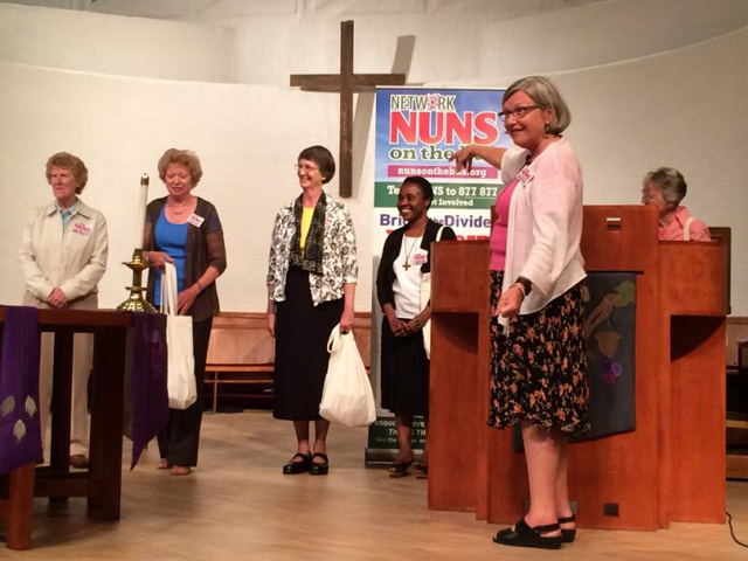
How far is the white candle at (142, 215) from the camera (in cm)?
375.6
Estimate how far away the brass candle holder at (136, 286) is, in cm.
372.5
